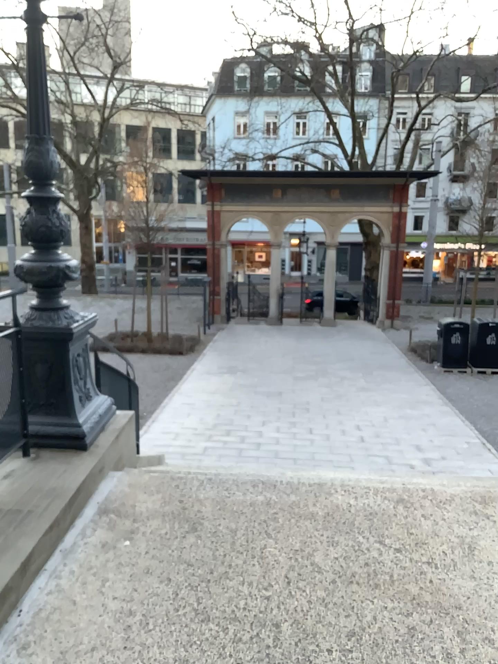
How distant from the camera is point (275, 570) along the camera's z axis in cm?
254

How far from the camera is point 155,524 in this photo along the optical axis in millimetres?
2906

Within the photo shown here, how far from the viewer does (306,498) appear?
10.5 feet

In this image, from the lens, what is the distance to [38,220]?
3.38 m

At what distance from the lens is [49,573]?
249cm

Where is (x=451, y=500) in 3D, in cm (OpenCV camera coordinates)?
(117, 101, 320)

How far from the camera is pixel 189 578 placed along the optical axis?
247 centimetres

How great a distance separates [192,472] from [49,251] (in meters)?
1.62

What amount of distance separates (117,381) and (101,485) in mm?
1556

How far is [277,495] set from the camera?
127 inches

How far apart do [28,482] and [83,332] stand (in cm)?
105

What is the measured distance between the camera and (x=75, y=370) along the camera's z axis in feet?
11.7

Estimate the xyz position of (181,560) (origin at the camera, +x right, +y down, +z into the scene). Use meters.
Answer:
(-0.31, 1.10, 2.60)

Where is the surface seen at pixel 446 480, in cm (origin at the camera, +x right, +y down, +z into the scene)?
(124, 97, 348)

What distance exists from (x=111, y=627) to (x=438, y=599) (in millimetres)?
1354

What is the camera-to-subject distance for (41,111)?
10.9 ft

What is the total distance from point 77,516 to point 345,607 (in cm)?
144

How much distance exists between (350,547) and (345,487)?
0.62 m
